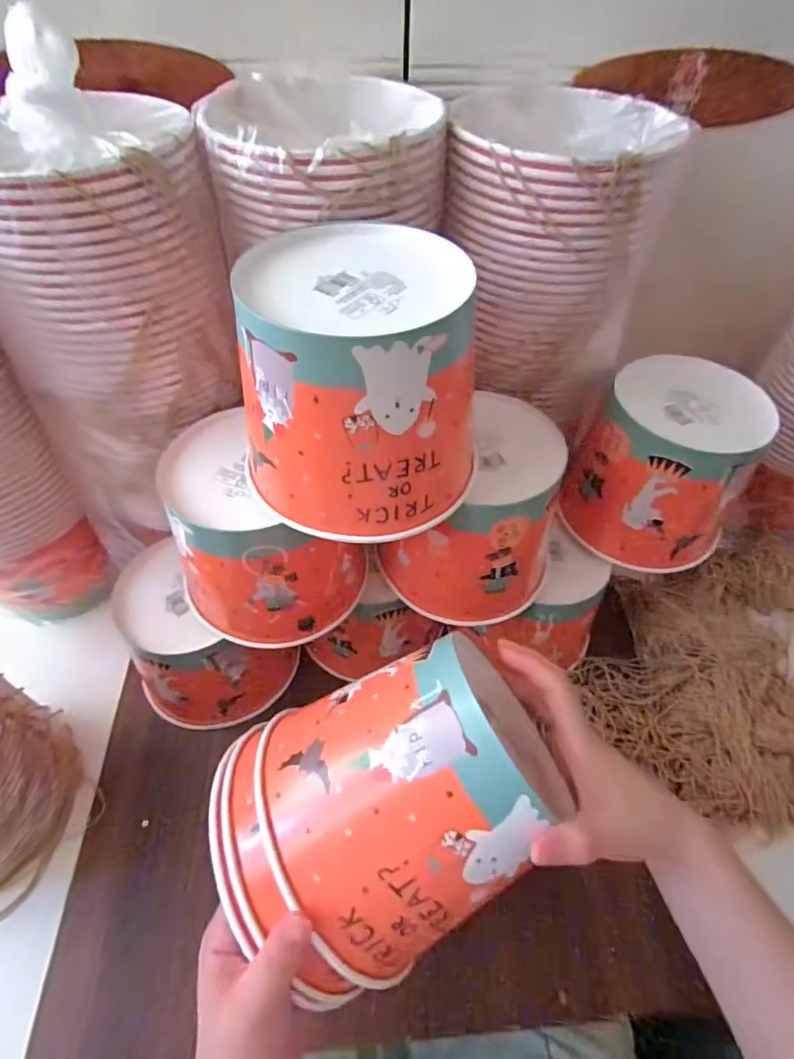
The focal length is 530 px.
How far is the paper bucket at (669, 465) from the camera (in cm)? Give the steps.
Opposite edges: (717, 363), (610, 563)
True size ~ 20.2 cm
Apparent size = sqrt((717 - 610)**2 + (563 - 363)**2) = 227 px
Distance from the camera = focal length * true size / apparent size = 530 * 20.2 / 227 = 47.2 cm
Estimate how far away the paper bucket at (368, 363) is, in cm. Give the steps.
Opposite edges: (352, 221), (352, 542)
True size ~ 20.3 cm
Apparent size = 542 - 221 = 321 px
Distance from the camera = focal length * true size / apparent size = 530 * 20.3 / 321 = 33.5 cm
